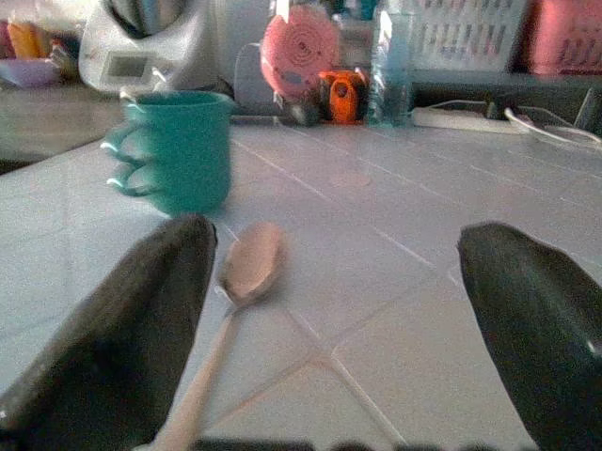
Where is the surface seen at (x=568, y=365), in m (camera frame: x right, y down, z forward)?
(0.044, 0.024, 0.062)

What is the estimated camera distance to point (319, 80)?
65.1 centimetres

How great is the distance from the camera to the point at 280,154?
468mm

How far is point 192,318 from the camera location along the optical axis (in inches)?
3.31

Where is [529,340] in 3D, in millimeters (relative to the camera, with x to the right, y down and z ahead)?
(43, 22, 71)

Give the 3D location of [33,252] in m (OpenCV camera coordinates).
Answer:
(-0.178, 0.020, 0.254)

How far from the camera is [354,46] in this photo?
2.267ft

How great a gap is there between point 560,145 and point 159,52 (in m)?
0.776

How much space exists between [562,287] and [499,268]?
0.049 ft

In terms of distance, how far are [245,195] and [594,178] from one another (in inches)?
15.12

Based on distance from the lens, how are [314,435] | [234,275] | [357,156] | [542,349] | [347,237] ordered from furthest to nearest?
[357,156]
[347,237]
[234,275]
[314,435]
[542,349]

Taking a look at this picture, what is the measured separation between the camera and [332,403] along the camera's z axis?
0.154 m

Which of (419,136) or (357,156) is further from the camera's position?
(419,136)

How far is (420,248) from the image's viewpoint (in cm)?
26.9

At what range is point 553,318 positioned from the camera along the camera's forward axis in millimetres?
65

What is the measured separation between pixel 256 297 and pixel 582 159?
0.492 meters

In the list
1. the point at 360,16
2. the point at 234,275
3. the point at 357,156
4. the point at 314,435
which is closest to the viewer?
the point at 314,435

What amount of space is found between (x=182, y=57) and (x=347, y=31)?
1.172 ft

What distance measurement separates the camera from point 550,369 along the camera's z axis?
0.066 metres

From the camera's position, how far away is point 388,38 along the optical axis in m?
0.567

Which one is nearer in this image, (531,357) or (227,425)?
(531,357)

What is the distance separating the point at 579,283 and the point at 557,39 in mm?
719

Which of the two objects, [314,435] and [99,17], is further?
[99,17]
